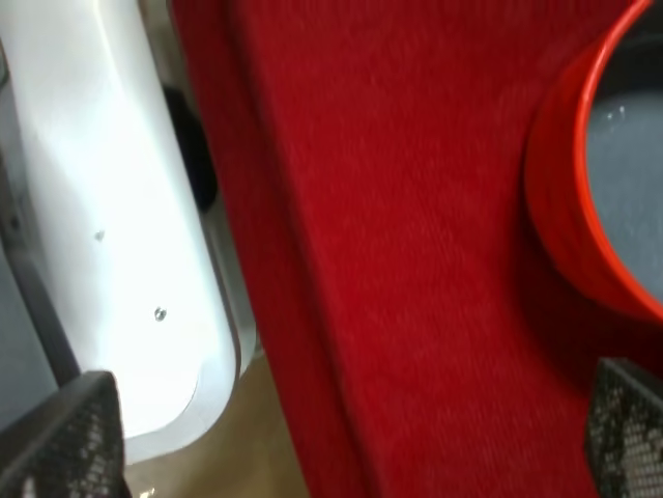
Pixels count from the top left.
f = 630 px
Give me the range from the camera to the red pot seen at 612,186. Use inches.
It's 11.3 inches away.

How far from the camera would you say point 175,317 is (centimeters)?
45.2 centimeters or so.

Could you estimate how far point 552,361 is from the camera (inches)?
I'd say 11.4 inches.

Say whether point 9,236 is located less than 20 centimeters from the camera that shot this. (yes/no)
no

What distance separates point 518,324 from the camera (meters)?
Around 0.289 meters.

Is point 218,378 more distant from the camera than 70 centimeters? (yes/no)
no

